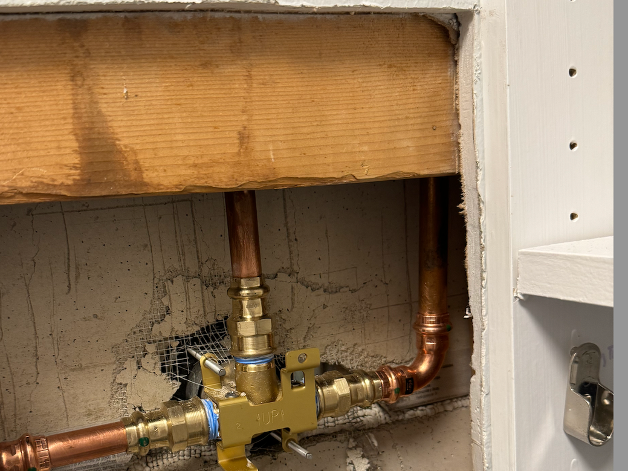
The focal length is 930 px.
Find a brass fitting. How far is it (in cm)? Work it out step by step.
Pixel: (167, 426)
Edges: (126, 435), (208, 418)
Span in pixels = √((208 - 126)² + (435 - 418)²) = 84 px
Physical span ≈ 4.3 cm
Distance = focal length × physical span / span in pixels = 930 × 4.3 / 84 = 47.6 cm
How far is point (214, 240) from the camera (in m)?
0.54
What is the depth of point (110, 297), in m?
0.52
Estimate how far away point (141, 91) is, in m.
0.39
